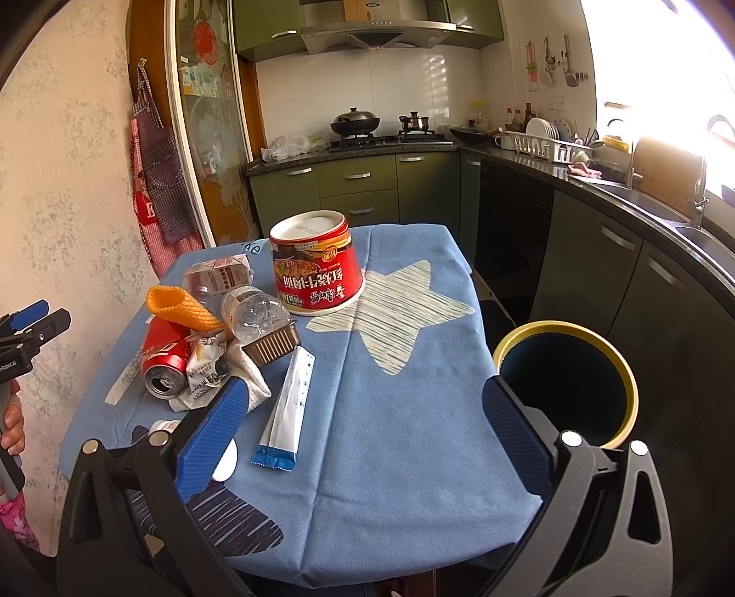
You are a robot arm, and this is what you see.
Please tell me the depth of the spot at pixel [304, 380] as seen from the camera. 0.267 m.
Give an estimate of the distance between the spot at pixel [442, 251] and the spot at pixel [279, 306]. 0.306 m.
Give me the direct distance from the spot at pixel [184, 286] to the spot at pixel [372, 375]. 0.376 m.
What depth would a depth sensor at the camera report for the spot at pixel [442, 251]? 0.474 m.
